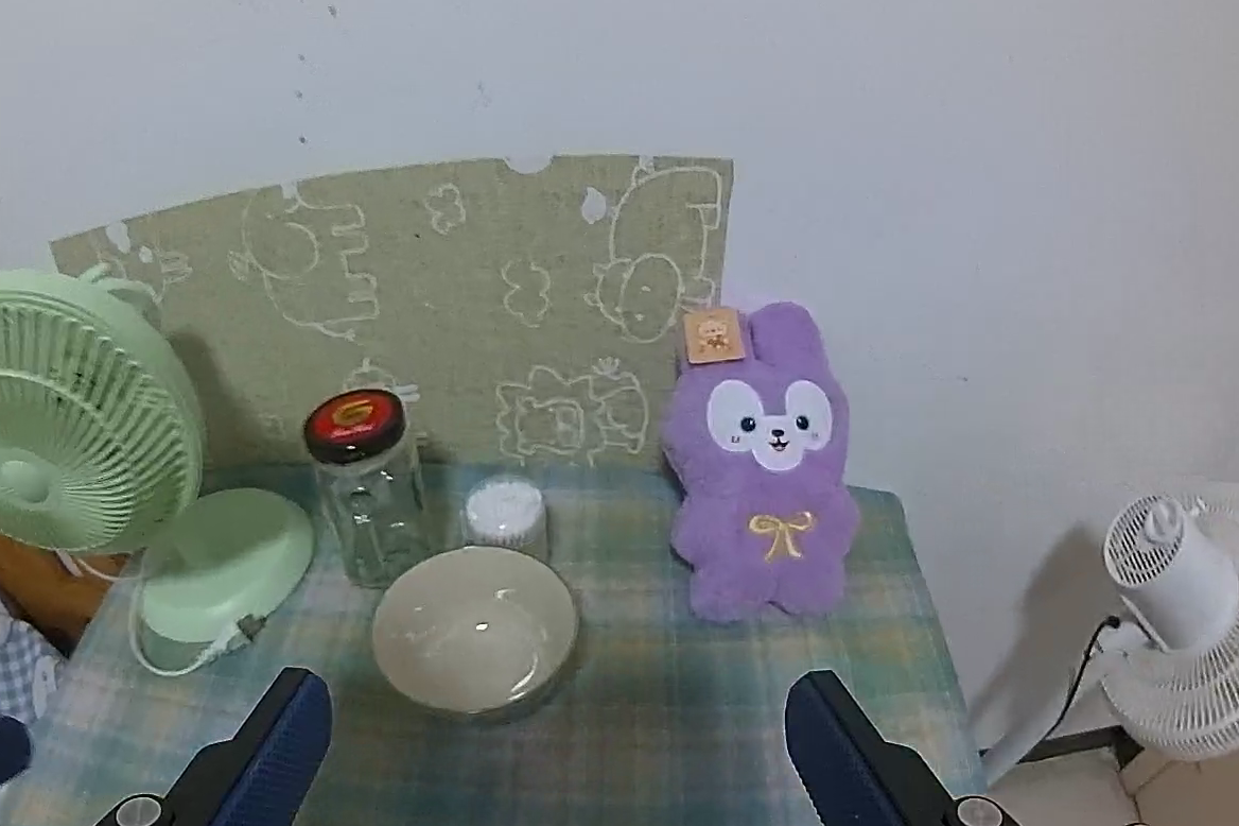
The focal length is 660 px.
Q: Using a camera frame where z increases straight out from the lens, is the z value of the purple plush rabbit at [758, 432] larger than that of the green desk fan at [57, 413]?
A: yes
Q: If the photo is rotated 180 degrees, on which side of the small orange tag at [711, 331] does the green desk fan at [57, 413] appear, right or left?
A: right
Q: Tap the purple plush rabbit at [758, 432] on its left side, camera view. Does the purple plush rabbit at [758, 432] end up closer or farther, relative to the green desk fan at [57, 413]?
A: farther
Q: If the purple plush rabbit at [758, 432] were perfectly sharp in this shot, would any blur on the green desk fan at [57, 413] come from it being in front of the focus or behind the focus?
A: in front of the focus
